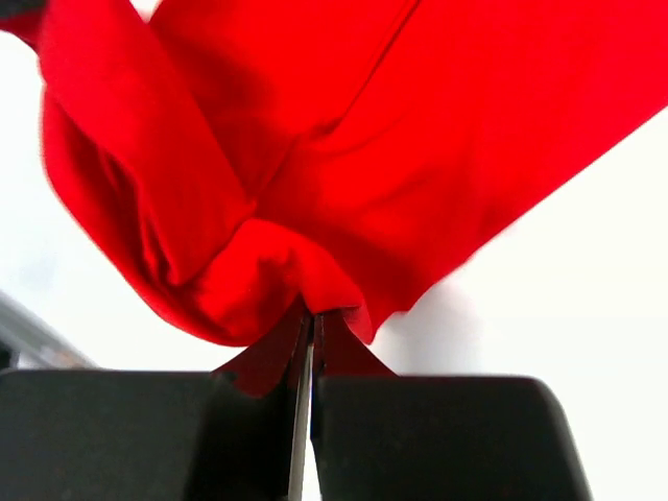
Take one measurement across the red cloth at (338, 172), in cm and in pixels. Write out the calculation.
Real span ≈ 19.9 cm
Edges: (48, 172), (575, 172)
Span in the image = 575 - 48 = 527 px
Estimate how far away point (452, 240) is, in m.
0.198
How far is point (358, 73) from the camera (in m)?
0.196
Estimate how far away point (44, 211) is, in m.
0.314
